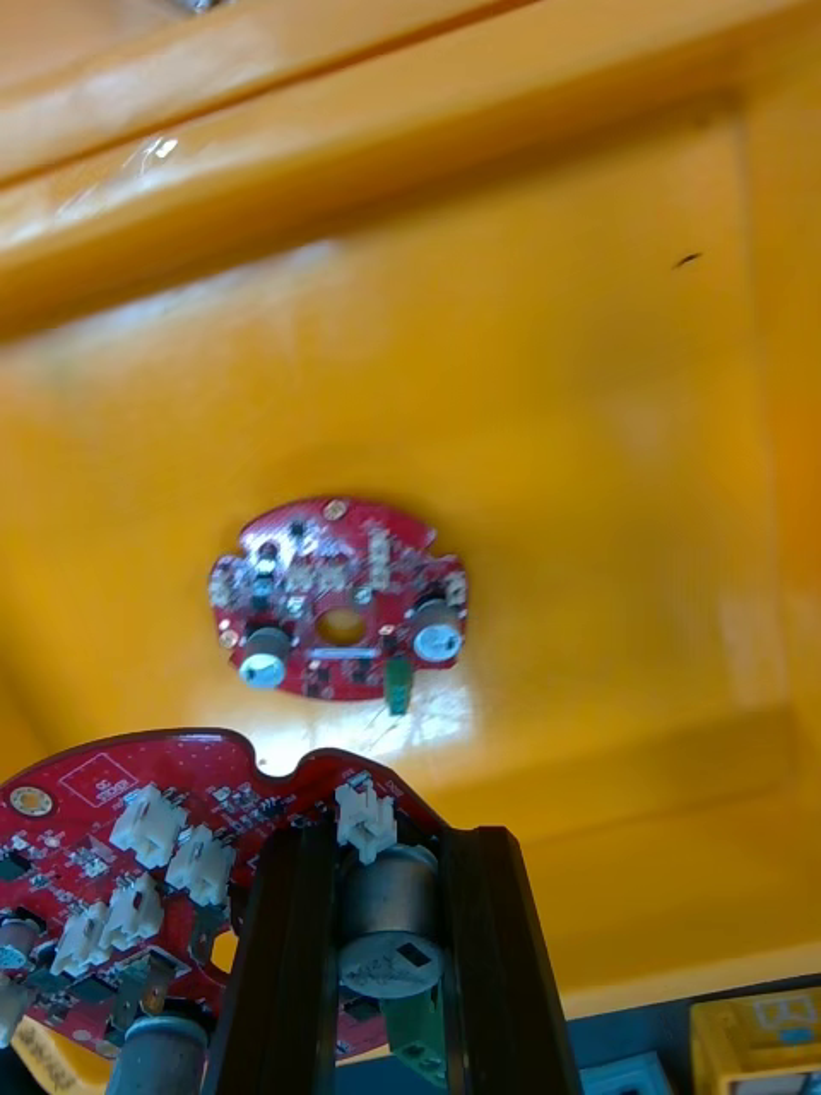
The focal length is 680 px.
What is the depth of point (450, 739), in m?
0.274
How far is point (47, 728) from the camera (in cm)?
26.9
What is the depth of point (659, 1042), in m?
1.759
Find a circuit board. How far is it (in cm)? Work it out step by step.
Pixel: (277, 609)
Edge pixels: (210, 575), (466, 623)
Span in the image = √((466 - 210)² + (623 - 575)²) = 260 px
Actual span ≈ 9.0 cm
Distance = focal length × actual span / span in the image = 680 × 9.0 / 260 = 23.5 cm
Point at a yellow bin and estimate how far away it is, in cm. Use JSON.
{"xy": [589, 305], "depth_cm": 21.0}
